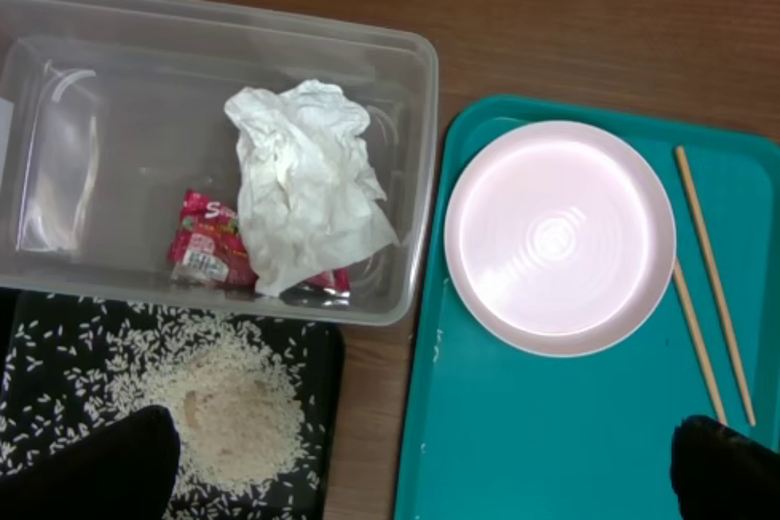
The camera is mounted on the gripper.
forward distance from fingertips along the gripper's pointing direction to the white tissue: 27.4cm
